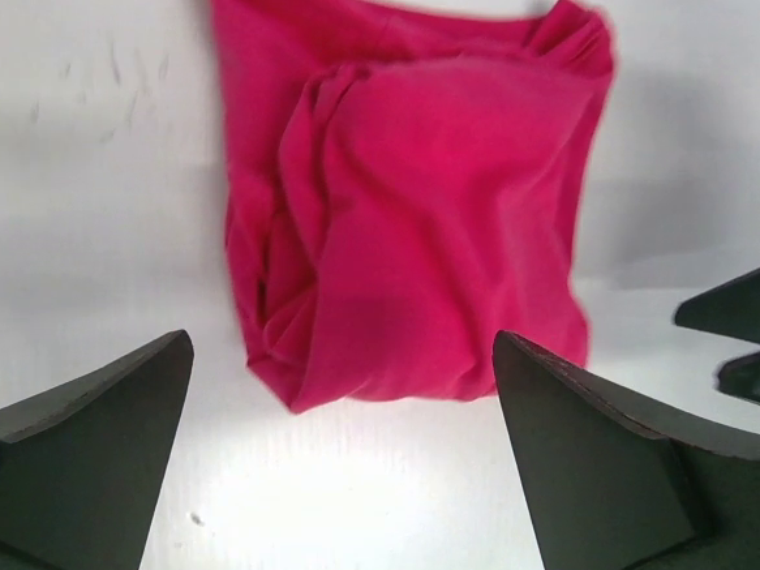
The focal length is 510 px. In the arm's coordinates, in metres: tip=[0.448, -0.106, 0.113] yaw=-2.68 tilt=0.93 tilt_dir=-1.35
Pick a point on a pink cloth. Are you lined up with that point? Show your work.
Pink cloth: pixel (408, 146)
Where the gripper would land if lowered straight down: (289, 332)
Error right in the picture ≈ 0.040 m
Error up in the picture ≈ 0.072 m
Picture right, in the arm's axes = (cos(yaw), sin(yaw)) = (cos(-2.68), sin(-2.68)) = (-0.895, -0.445)
Picture up, in the arm's axes = (-sin(yaw), cos(yaw)) = (0.445, -0.895)
Move = error right · picture right + error up · picture up = 0.040 · (-0.895, -0.445) + 0.072 · (0.445, -0.895) = (-0.004, -0.082) m
Target = tip + move = (0.448, -0.106) + (-0.004, -0.082) = (0.444, -0.188) m
Length of the move = √((-0.004)² + (-0.082)²) = 0.082 m
Lined up (within 0.02 m)? 0.082 ≥ 0.02, so no
